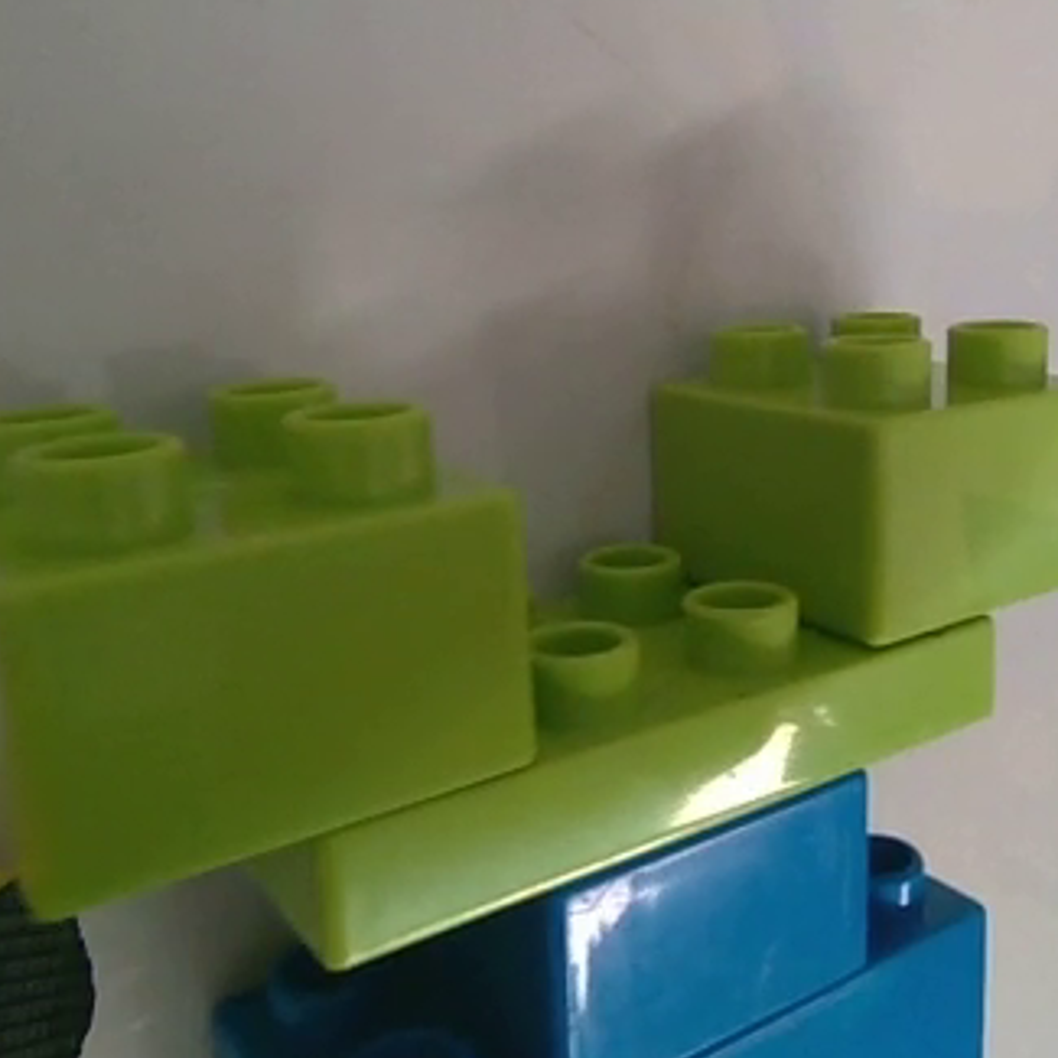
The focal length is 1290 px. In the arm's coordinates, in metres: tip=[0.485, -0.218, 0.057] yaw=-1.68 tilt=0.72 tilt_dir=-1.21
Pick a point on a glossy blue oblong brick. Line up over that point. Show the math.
Glossy blue oblong brick: at (613, 974)
Where the gripper would land: (679, 919)
Error right in the picture ≈ -0.006 m
Error up in the picture ≈ -0.002 m
Picture right, in the arm's axes = (cos(yaw), sin(yaw)) = (cos(-1.68), sin(-1.68)) = (-0.109, -0.994)
Picture up, in the arm's axes = (-sin(yaw), cos(yaw)) = (0.994, -0.109)
Move = error right · picture right + error up · picture up = -0.006 · (-0.109, -0.994) + (-0.002) · (0.994, -0.109) = (-0.001, 0.006) m
Target = tip + move = (0.485, -0.218) + (-0.001, 0.006) = (0.484, -0.212) m
Distance to move = √((-0.001)² + 0.006²) = 0.006 m
Lined up before moving (within 0.02 m)? 0.006 < 0.02, so yes
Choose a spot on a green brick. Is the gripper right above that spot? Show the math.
Green brick: at (919, 496)
Where the gripper would land: (679, 919)
Error right in the picture ≈ 0.024 m
Error up in the picture ≈ 0.030 m
Picture right, in the arm's axes = (cos(yaw), sin(yaw)) = (cos(-1.68), sin(-1.68)) = (-0.109, -0.994)
Picture up, in the arm's axes = (-sin(yaw), cos(yaw)) = (0.994, -0.109)
Move = error right · picture right + error up · picture up = 0.024 · (-0.109, -0.994) + 0.030 · (0.994, -0.109) = (0.027, -0.027) m
Target = tip + move = (0.485, -0.218) + (0.027, -0.027) = (0.512, -0.245) m
Distance to move = √(0.027² + (-0.027)²) = 0.038 m
Lined up (within 0.02 m)? 0.038 ≥ 0.02, so no
